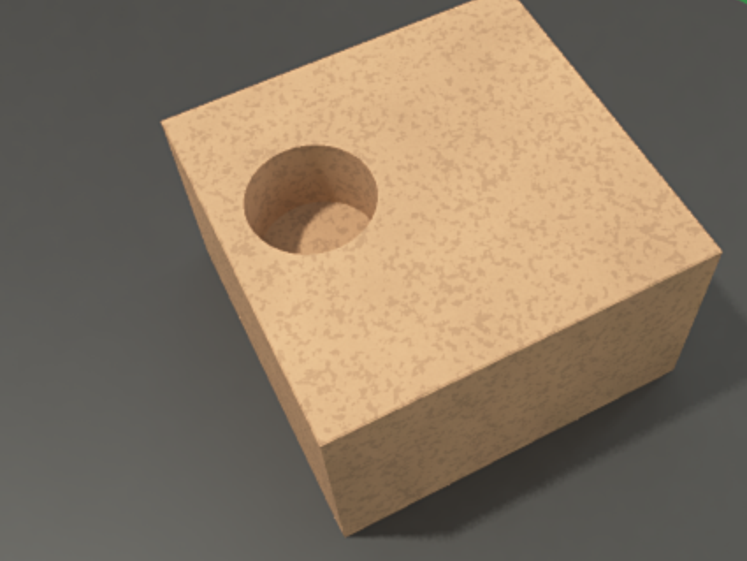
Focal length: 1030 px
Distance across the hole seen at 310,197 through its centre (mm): 35
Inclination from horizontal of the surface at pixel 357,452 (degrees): 90
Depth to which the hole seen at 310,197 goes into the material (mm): 27
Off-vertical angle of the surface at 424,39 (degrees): 90
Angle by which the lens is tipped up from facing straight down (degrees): 31
